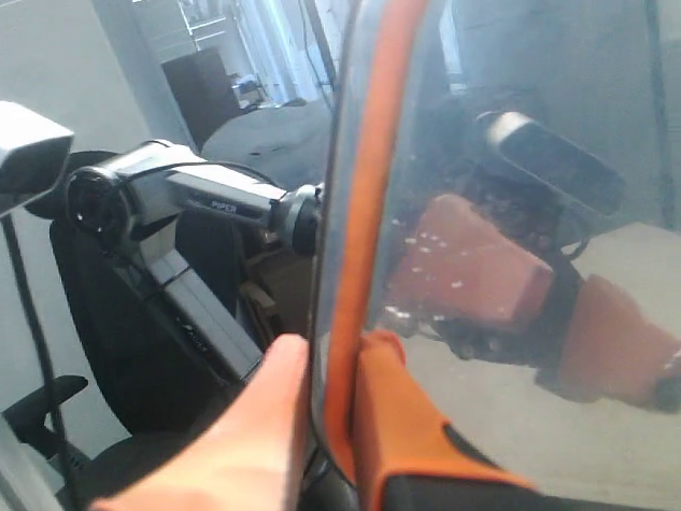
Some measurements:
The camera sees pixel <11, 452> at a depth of eighteen centimetres.
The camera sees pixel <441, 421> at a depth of eight centimetres.
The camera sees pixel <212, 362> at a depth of forty-eight centimetres.
